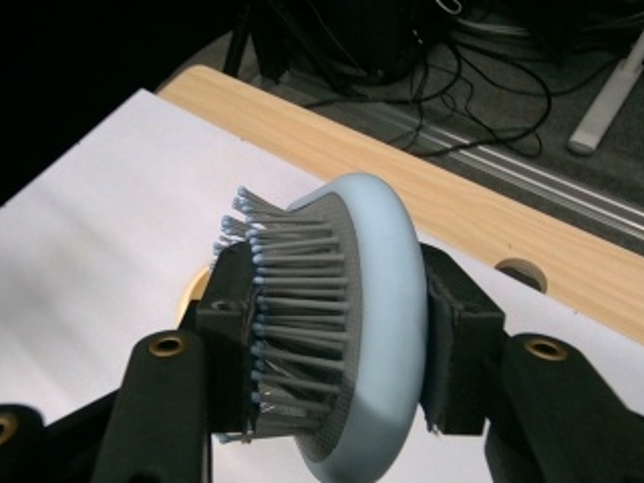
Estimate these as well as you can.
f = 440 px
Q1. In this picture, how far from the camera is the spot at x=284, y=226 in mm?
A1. Maybe 109 mm.

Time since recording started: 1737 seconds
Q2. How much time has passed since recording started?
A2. 1737 seconds have passed since recording started.

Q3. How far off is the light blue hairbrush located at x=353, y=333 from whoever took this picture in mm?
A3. Estimated at 85 mm.

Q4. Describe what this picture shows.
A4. A black gripper holds a light blue brush with grey bristles above a white surface with a wooden edge, with dark cables on the floor behind it.

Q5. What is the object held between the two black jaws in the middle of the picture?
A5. A light blue hairbrush.

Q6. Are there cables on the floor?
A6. Yes, dark cables.

